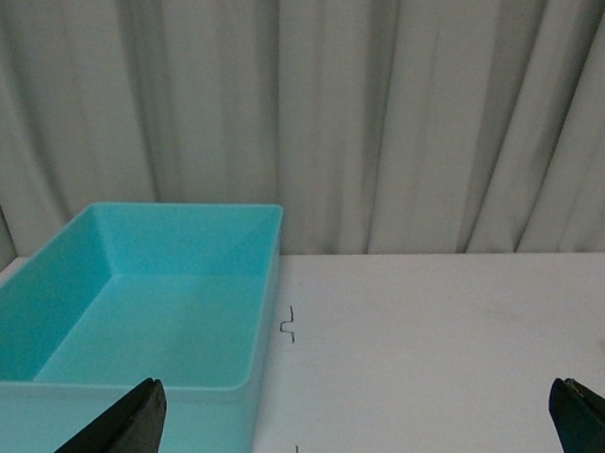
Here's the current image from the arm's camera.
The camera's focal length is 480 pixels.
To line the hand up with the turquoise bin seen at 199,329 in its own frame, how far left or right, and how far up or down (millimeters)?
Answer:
Aligning the claw with the turquoise bin seen at 199,329 in the tool frame takes 126 mm left and 241 mm down.
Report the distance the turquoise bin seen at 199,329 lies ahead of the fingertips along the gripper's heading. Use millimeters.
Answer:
In the gripper's forward direction, the gap from the tips to the turquoise bin seen at 199,329 measures 355 mm.
